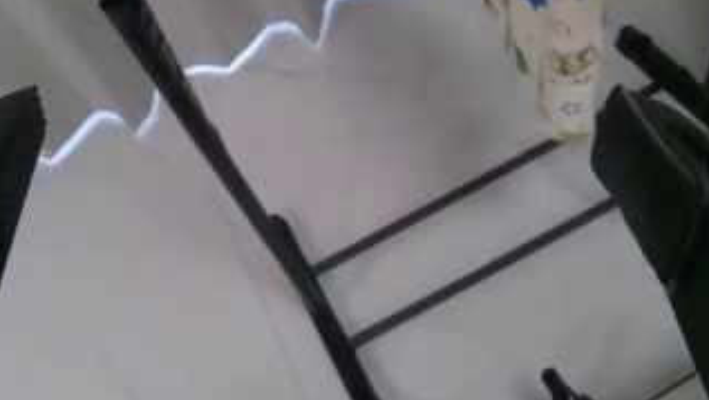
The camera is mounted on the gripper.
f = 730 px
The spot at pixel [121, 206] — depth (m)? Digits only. 1.38
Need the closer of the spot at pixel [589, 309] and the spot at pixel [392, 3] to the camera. spot at pixel [589, 309]
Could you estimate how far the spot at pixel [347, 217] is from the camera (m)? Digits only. 1.29
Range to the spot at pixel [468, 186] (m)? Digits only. 1.27
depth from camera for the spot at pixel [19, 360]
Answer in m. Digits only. 1.26
